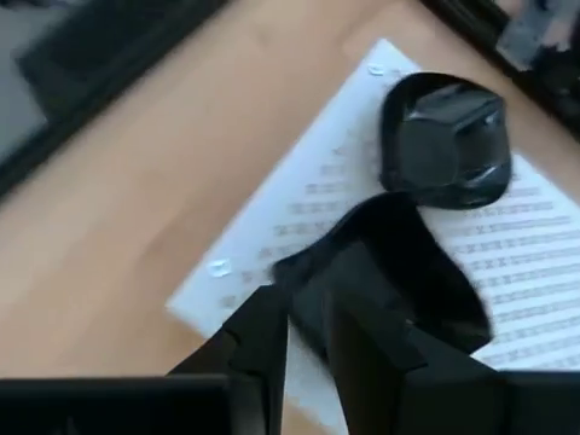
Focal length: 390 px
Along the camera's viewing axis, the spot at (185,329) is 33.2 cm out.
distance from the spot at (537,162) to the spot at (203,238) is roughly 44.3 cm
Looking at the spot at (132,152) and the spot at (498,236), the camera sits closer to the spot at (498,236).
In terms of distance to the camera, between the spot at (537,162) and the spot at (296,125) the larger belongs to the spot at (537,162).
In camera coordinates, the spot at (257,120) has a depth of 40.5 cm.
